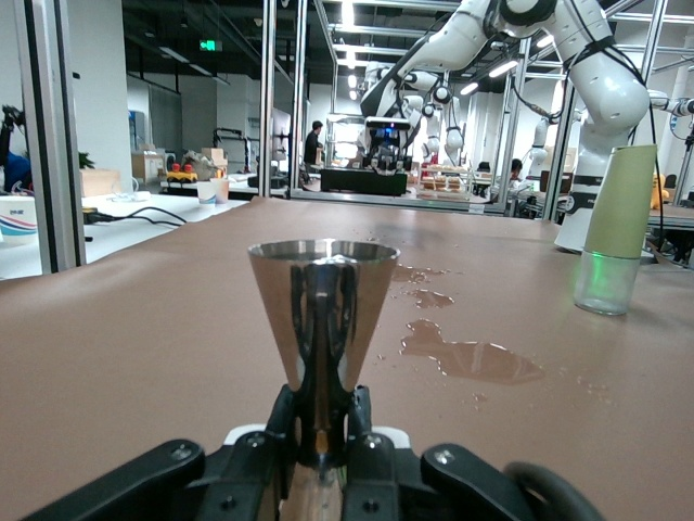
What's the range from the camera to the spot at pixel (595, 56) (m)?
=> Close to 0.883 m.
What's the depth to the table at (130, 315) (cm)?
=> That's 47.3 cm.
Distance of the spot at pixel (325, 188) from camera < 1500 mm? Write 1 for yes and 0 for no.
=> 0
